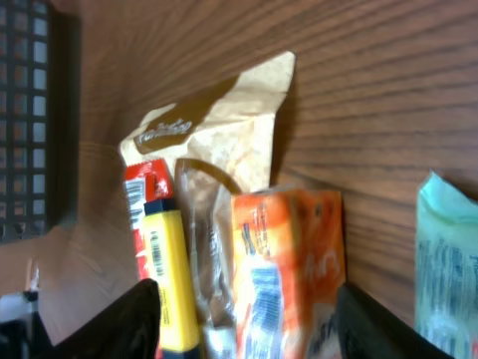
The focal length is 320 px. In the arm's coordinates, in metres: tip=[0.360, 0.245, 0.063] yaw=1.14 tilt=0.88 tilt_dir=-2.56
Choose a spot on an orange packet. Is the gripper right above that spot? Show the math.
Orange packet: at (288, 277)
Where the gripper would land: (299, 279)
Offset right in the picture: about -0.004 m
Offset up in the picture: about 0.001 m
Picture right, in the arm's axes = (cos(yaw), sin(yaw)) = (cos(1.14), sin(1.14)) = (0.418, 0.909)
Picture up, in the arm's axes = (-sin(yaw), cos(yaw)) = (-0.909, 0.418)
Move = offset right * picture right + offset up * picture up = -0.004 * (0.418, 0.909) + 0.001 * (-0.909, 0.418) = (-0.003, -0.003) m
Goal = tip + move = (0.360, 0.245) + (-0.003, -0.003) = (0.357, 0.242) m
Distance to move = sqrt((-0.003)^2 + (-0.003)^2) = 0.004 m
Lined up (within 0.02 m)? 0.004 < 0.02, so yes
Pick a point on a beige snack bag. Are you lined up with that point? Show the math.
Beige snack bag: at (210, 130)
Where the gripper would land: (299, 279)
Offset right in the picture: about -0.072 m
Offset up in the picture: about 0.059 m
Picture right, in the arm's axes = (cos(yaw), sin(yaw)) = (cos(1.14), sin(1.14)) = (0.418, 0.909)
Picture up, in the arm's axes = (-sin(yaw), cos(yaw)) = (-0.909, 0.418)
Move = offset right * picture right + offset up * picture up = -0.072 * (0.418, 0.909) + 0.059 * (-0.909, 0.418) = (-0.084, -0.041) m
Goal = tip + move = (0.360, 0.245) + (-0.084, -0.041) = (0.276, 0.204) m
Distance to move = sqrt((-0.084)^2 + (-0.041)^2) = 0.093 m
Lined up (within 0.02 m)? 0.093 >= 0.02, so no
